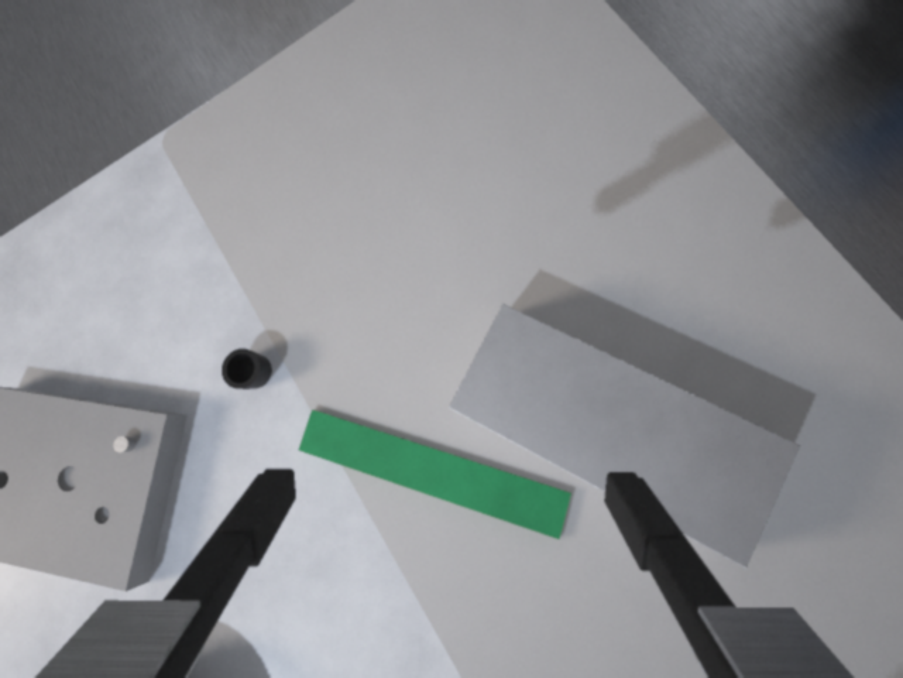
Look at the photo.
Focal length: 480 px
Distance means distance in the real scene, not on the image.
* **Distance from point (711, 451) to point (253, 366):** 0.34 metres
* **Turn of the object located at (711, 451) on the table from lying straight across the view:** 28°
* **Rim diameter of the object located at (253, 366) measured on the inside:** 0.02 metres
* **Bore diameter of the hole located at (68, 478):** 0.02 metres
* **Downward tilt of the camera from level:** 77°
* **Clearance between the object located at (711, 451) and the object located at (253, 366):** 0.15 metres
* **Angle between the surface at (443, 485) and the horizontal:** 0°
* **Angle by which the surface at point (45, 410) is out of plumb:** 90°
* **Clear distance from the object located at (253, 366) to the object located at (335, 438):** 0.05 metres
